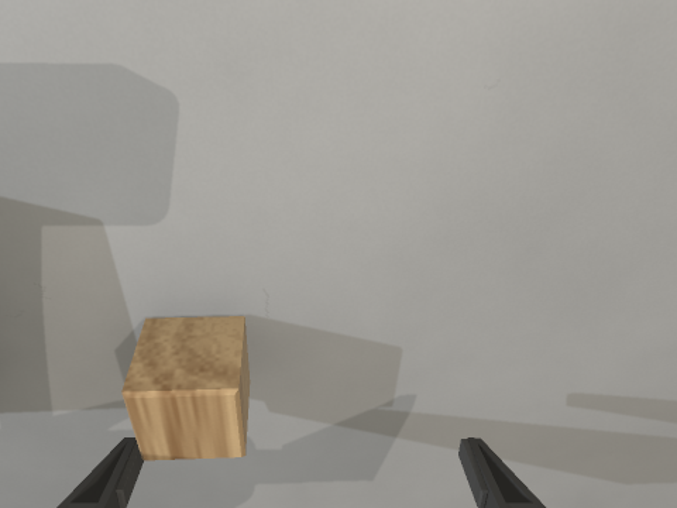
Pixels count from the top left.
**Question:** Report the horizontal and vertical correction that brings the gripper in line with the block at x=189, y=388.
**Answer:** 2.7 cm to the left; 2.6 cm up.

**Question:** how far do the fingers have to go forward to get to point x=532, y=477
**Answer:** Approx. 4.1 cm.

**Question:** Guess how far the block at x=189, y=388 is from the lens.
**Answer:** Approx. 11.7 cm.

